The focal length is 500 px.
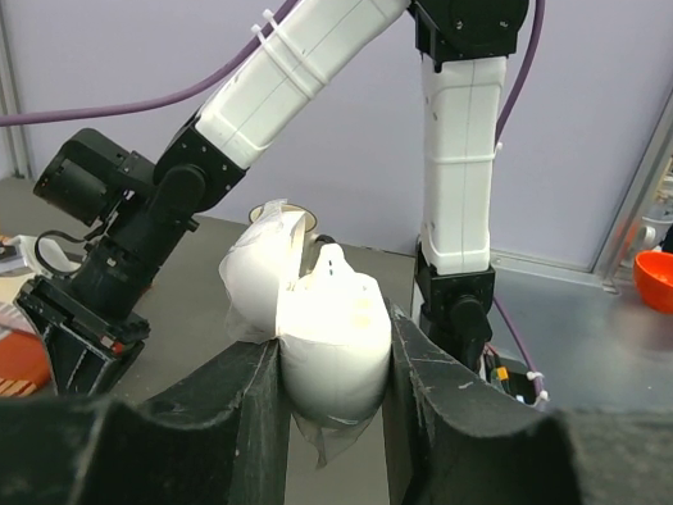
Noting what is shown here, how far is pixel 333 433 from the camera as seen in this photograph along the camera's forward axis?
0.11 meters

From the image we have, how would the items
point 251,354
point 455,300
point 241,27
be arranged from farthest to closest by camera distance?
point 241,27 > point 455,300 > point 251,354

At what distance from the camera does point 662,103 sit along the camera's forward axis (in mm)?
675

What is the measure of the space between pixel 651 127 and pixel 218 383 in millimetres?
785

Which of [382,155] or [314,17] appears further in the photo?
[382,155]

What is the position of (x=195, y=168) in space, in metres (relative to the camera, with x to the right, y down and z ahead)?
(-0.108, -0.065, 0.383)

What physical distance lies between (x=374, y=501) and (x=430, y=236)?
23.4 centimetres

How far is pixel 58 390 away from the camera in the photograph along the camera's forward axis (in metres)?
0.42

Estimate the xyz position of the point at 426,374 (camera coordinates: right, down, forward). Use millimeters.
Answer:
(16, 22, 90)

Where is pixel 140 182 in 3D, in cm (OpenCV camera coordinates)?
(-15.7, -5.6, 39.9)

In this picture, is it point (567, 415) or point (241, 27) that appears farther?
point (241, 27)

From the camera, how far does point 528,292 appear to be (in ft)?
2.42

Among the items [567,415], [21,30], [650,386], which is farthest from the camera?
[21,30]

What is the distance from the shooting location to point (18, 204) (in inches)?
30.49

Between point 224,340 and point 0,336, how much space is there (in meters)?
0.23

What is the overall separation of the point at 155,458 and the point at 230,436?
20mm

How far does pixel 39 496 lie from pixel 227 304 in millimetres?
608

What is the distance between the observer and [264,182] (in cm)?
83.7

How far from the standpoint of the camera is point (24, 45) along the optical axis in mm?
800

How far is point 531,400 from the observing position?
0.55 m

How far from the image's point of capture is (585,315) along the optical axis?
0.70m

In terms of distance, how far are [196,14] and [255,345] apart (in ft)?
2.45
